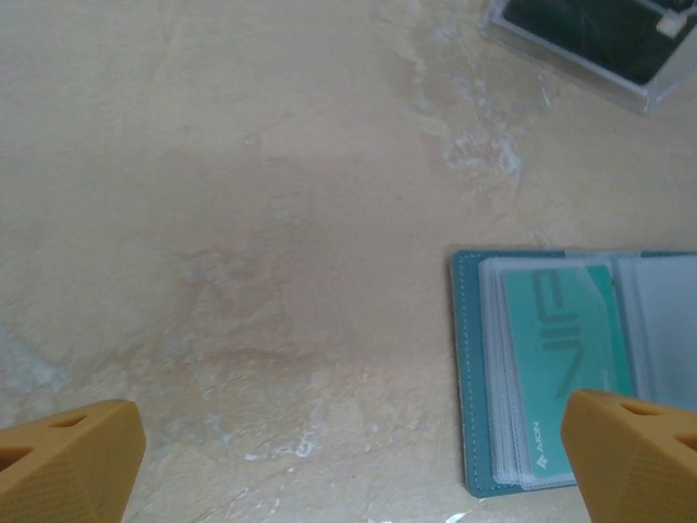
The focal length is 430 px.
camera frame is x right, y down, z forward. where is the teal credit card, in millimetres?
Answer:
(97, 39, 184)
